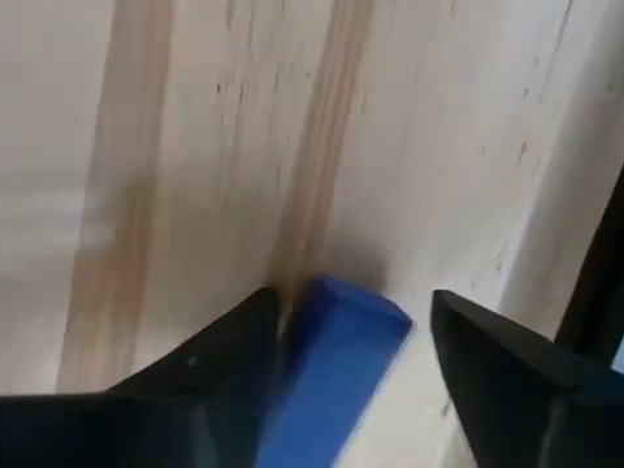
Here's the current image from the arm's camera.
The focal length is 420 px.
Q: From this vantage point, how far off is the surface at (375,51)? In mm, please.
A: It's 90 mm away.
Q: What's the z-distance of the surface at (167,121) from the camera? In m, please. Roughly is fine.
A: About 0.09 m.
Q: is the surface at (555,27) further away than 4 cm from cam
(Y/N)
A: Y
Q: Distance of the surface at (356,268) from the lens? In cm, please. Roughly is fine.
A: It's about 11 cm away.
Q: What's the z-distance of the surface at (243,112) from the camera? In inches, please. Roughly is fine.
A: It's about 3 in away.
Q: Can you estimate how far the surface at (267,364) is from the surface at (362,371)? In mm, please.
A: It's about 21 mm.
